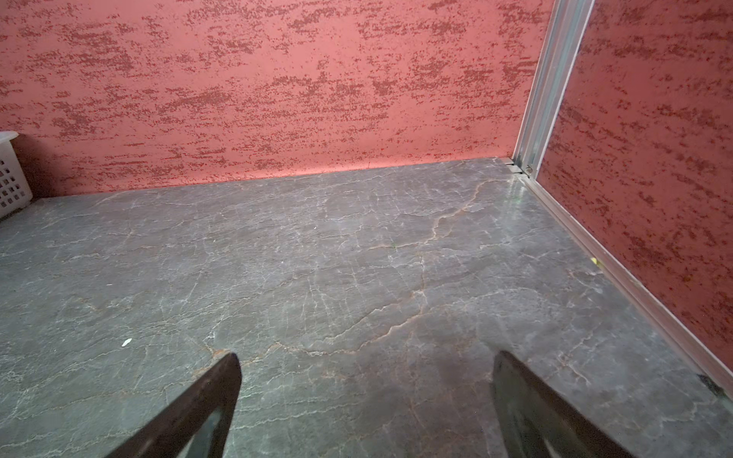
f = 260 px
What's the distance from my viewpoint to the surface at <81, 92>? 403 millimetres
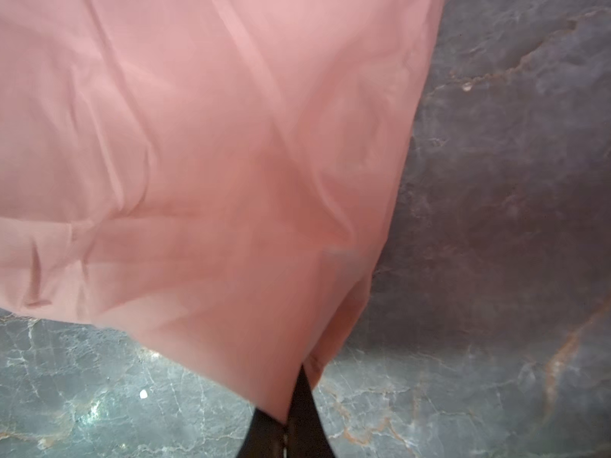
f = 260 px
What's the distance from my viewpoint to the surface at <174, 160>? 127 millimetres
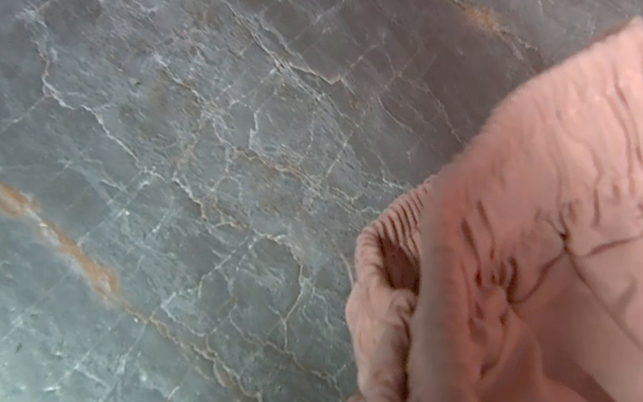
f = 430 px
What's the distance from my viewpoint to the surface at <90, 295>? 140 millimetres
